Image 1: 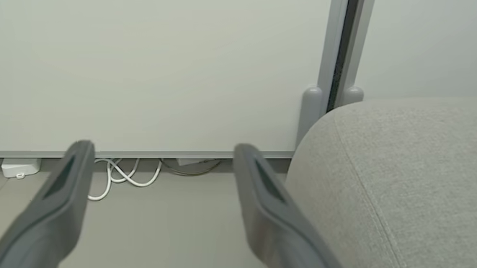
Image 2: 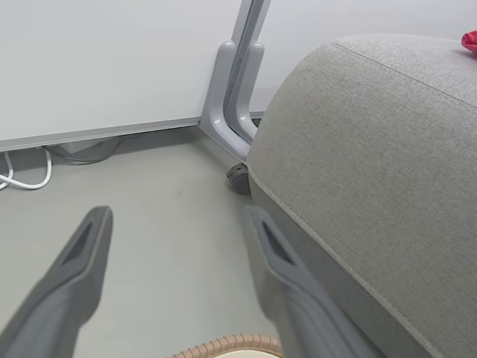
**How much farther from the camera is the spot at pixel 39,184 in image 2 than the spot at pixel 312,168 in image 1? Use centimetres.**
10.5 cm.

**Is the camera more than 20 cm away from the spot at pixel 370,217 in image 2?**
Yes.

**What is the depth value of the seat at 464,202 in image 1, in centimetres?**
31.4 cm.

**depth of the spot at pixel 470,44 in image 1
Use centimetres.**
74.3 cm.

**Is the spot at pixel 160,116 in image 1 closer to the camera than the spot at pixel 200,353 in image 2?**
No.

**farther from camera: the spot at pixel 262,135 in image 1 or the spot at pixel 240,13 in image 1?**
The spot at pixel 262,135 in image 1.

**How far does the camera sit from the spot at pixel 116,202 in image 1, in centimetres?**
77.6 cm.

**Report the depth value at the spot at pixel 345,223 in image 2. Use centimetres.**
43.4 cm.

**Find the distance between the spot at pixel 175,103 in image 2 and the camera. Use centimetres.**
68.9 cm.

